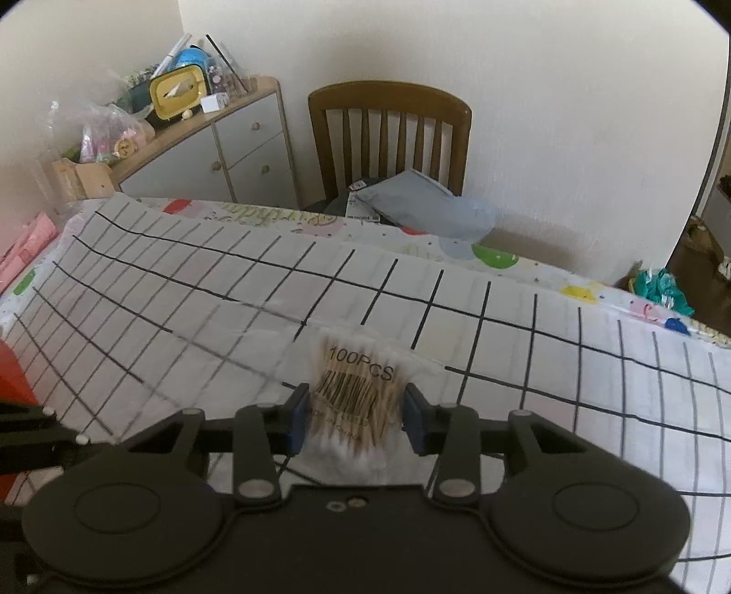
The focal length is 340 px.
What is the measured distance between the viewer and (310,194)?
1.09 m

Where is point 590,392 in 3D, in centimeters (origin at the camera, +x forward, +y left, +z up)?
(17.7, -14.7, -5.1)

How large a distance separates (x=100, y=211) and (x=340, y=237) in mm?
356

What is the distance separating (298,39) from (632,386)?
1022mm

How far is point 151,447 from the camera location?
6.9 cm

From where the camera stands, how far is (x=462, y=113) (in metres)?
0.59

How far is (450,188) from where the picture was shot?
2.433ft

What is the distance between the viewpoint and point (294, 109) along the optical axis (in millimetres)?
877

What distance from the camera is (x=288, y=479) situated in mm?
162

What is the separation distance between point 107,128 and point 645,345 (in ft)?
2.97

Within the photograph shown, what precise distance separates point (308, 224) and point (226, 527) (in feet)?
0.98

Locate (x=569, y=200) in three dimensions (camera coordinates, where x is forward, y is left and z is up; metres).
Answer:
(0.784, -0.586, 0.312)

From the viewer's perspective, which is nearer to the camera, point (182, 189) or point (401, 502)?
point (401, 502)

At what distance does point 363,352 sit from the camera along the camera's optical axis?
0.15 metres

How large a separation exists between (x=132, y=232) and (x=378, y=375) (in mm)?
386

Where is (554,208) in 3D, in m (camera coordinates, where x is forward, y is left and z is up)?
(0.823, -0.553, 0.294)

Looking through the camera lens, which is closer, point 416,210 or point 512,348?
point 512,348

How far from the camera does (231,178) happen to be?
2.519ft

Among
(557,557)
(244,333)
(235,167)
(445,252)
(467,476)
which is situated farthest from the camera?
(235,167)

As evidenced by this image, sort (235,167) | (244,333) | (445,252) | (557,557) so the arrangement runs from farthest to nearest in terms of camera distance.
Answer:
(235,167) > (445,252) > (244,333) > (557,557)

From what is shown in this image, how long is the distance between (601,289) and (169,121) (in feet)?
3.08

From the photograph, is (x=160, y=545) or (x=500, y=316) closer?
(x=160, y=545)

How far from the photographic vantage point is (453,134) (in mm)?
641
